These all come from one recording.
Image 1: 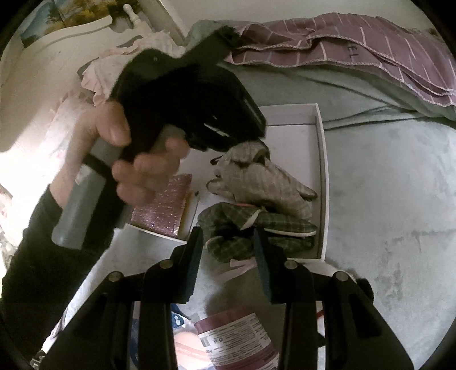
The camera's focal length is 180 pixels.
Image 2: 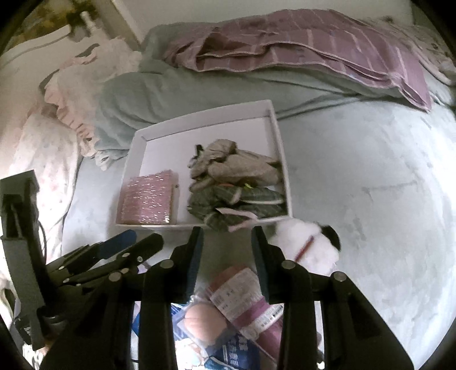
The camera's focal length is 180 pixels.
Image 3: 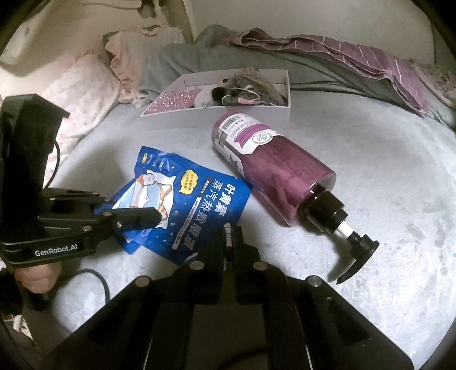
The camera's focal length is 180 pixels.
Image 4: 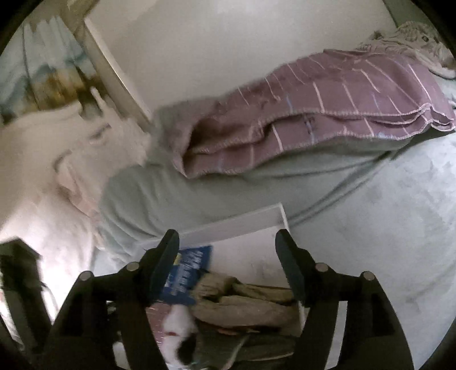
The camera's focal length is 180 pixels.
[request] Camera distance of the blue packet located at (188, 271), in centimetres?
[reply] 22.4cm
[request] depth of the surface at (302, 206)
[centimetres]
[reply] 20.9cm
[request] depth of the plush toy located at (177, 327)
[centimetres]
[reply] 13.5cm
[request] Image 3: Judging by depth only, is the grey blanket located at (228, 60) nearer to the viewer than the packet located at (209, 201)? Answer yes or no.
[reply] no
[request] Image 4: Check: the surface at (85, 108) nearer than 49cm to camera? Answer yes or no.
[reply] no
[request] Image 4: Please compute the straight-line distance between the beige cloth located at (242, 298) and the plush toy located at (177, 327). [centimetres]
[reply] 8.3cm
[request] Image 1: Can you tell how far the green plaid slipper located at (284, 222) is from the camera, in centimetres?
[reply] 13.4cm
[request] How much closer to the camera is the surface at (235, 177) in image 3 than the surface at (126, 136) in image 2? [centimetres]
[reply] 17.0cm
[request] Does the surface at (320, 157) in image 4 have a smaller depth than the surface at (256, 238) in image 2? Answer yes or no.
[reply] no
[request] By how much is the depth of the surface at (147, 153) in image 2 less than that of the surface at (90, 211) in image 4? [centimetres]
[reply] 22.5cm
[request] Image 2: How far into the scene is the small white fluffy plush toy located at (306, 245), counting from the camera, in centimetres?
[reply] 15.5cm
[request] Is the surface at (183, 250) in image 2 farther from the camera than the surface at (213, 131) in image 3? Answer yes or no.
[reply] no
